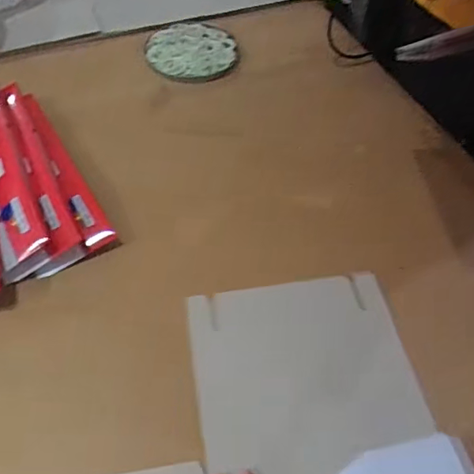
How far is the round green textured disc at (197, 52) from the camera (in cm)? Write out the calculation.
Opposite edges: (144, 56), (237, 49)
Physical size ≈ 17.0 cm
Size in pixels = √((237 − 144)² + (56 − 49)²) = 93 px
Focal length ≈ 500 px
Distance = focal length × physical size / size in pixels = 500 × 17.0 / 93 = 91.4 cm
